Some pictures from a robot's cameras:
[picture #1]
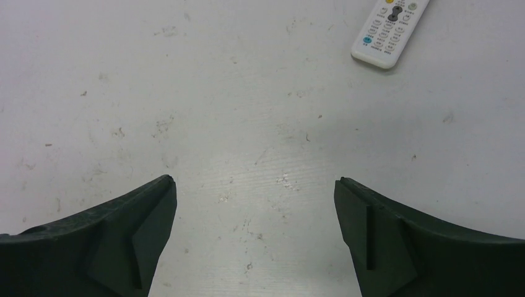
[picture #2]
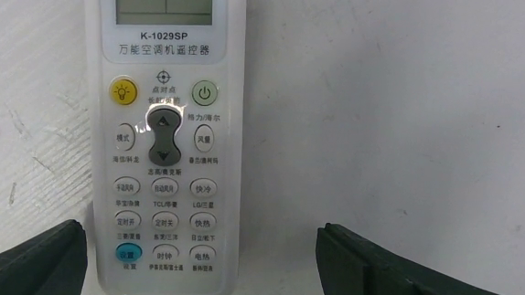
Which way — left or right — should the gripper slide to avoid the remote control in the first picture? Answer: left
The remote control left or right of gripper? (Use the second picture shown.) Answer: left
